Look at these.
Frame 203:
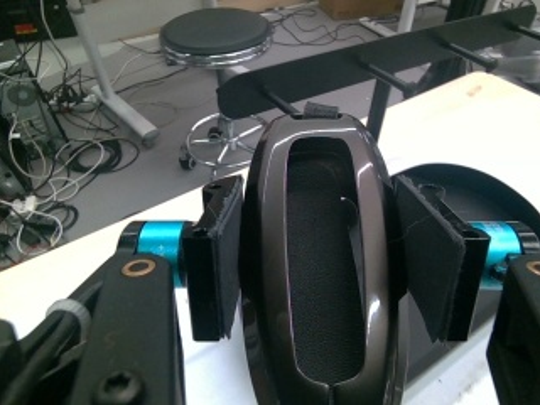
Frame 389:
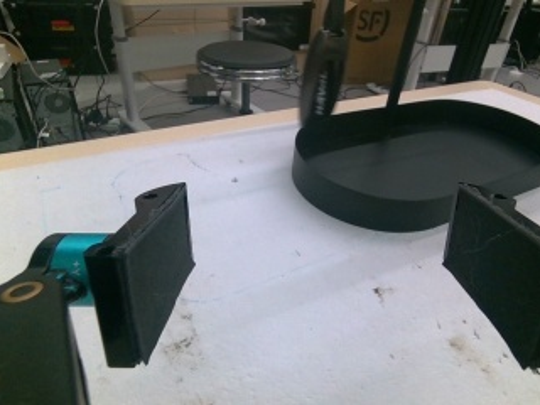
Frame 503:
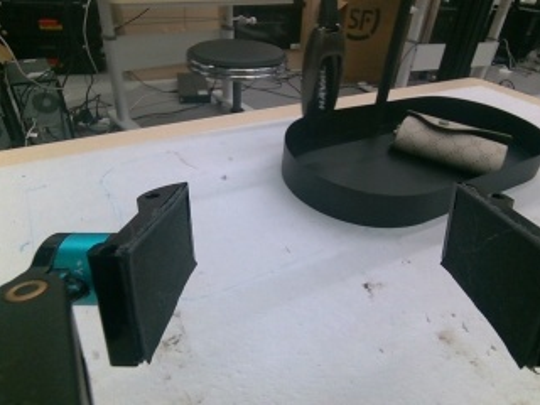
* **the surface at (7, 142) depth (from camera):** 122.0 cm
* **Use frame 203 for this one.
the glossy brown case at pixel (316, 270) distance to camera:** 9.3 cm
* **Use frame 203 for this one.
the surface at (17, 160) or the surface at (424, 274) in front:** The surface at (424, 274)
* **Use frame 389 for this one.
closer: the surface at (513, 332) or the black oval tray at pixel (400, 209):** The surface at (513, 332)
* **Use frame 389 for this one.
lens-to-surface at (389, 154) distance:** 37.9 cm
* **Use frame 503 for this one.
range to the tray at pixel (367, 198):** 26.0 cm
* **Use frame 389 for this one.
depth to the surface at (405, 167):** 36.0 cm
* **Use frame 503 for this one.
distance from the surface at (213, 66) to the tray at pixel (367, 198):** 90.2 cm
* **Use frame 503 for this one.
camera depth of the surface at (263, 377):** 17.5 cm
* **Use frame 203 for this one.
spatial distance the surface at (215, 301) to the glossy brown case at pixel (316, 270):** 2.7 cm
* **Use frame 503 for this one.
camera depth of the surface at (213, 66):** 104.4 cm
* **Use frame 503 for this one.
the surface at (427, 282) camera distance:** 23.0 cm
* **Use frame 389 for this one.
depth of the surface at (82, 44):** 233.9 cm
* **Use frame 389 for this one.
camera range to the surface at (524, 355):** 7.4 cm
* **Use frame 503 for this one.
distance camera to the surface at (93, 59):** 235.6 cm
